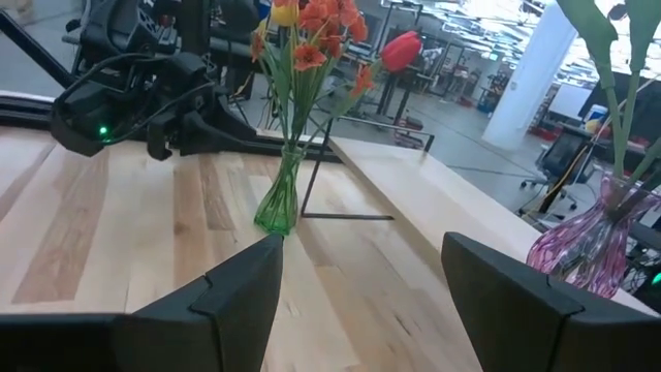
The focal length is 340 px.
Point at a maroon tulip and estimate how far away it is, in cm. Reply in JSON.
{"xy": [400, 52], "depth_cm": 38.7}
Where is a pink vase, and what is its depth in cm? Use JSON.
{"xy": [576, 252], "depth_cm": 24.7}
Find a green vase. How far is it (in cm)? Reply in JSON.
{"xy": [276, 216], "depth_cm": 50.5}
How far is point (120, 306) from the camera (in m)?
0.326
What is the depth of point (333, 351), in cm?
35.1
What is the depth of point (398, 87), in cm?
510.6
